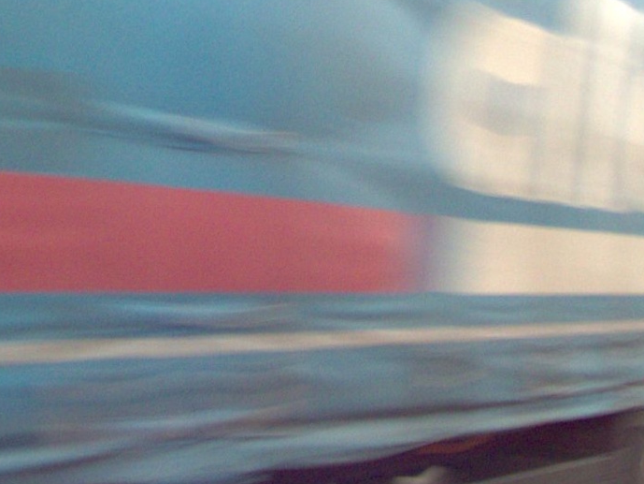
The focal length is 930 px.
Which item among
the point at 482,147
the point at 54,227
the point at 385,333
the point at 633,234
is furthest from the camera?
the point at 633,234

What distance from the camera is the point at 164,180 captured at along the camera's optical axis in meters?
2.62

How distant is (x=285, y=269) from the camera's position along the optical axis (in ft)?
9.79

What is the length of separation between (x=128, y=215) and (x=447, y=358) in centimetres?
160

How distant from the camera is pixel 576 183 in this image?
4.49 metres

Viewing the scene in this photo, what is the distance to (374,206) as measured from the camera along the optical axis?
10.8 feet

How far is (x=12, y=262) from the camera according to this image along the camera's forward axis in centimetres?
227

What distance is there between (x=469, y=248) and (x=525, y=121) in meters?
0.74

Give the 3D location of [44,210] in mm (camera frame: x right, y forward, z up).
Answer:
(-717, 2335, 81)

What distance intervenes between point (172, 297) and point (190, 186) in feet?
1.04

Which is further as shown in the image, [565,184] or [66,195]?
[565,184]

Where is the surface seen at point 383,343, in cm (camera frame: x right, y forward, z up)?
(21, 335, -35)

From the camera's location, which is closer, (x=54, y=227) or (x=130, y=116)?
(x=54, y=227)

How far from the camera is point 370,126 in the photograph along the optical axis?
3272 millimetres

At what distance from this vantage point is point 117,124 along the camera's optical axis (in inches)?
98.8

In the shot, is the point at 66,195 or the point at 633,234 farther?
the point at 633,234

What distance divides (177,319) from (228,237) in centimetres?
30

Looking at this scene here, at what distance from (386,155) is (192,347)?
107cm

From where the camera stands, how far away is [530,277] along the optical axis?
4195mm

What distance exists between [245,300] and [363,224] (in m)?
0.61

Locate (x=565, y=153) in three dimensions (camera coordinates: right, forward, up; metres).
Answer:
(1.09, 4.45, 0.39)

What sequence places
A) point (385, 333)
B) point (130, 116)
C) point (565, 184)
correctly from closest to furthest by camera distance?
point (130, 116) < point (385, 333) < point (565, 184)

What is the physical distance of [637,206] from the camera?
4995 mm
